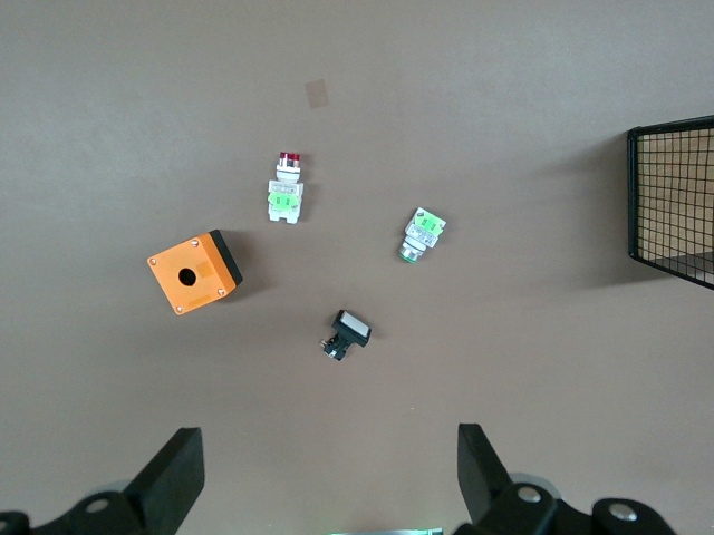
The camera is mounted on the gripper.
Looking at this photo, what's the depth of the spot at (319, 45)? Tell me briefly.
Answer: About 49.4 centimetres.
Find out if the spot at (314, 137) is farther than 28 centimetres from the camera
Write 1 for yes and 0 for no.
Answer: 1
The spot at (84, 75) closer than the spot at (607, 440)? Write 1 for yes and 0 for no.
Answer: 1
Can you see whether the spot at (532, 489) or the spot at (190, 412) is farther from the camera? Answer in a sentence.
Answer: The spot at (190, 412) lies farther out.
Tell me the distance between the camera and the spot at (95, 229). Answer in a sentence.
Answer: I'd say 56.2 centimetres.
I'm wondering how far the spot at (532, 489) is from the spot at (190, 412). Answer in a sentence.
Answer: The distance is about 61.6 centimetres.
